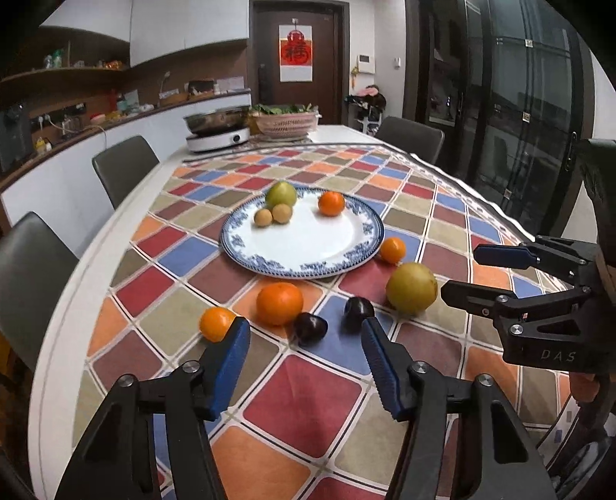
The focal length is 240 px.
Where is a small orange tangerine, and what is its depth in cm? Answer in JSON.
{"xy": [331, 203], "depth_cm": 33.6}
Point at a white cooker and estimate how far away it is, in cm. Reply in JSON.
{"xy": [218, 141], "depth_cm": 69.9}
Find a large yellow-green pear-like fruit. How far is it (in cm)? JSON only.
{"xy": [411, 287], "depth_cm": 19.1}
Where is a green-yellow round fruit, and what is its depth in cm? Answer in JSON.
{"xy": [281, 195], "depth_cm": 33.4}
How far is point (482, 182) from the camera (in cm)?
118.0
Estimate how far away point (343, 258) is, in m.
0.26
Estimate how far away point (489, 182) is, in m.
1.12
